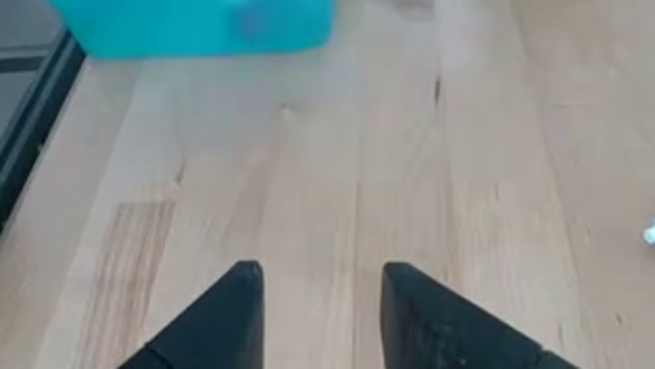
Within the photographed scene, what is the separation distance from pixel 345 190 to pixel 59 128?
0.610ft

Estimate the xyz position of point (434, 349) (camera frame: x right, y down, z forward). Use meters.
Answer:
(0.013, 0.020, 0.082)

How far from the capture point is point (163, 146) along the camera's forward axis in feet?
1.241

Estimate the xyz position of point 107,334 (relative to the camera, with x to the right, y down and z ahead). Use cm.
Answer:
(-10.0, 6.8, 29.5)

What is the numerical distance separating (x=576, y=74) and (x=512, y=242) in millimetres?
128

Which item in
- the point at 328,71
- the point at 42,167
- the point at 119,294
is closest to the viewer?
the point at 119,294

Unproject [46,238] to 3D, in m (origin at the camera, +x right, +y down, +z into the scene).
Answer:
(-0.146, 0.028, 0.338)

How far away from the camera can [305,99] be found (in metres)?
0.395

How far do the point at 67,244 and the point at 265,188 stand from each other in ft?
0.347

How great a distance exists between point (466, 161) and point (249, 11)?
16.0cm

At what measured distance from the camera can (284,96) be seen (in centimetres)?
39.8

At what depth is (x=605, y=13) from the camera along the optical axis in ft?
1.388

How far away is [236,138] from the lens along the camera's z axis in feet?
1.239

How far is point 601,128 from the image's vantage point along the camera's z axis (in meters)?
0.357

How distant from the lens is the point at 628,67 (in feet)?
1.269

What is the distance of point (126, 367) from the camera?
6.9cm

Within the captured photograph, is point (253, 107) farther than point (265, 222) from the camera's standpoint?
Yes

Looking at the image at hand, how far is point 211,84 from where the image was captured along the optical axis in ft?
1.357

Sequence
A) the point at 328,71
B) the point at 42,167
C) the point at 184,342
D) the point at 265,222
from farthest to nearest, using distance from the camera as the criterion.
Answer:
1. the point at 328,71
2. the point at 42,167
3. the point at 265,222
4. the point at 184,342

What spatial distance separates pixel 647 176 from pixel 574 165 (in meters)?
0.032

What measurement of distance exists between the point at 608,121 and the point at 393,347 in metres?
0.299

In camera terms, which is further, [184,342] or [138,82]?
[138,82]

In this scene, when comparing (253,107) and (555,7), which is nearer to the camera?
(253,107)
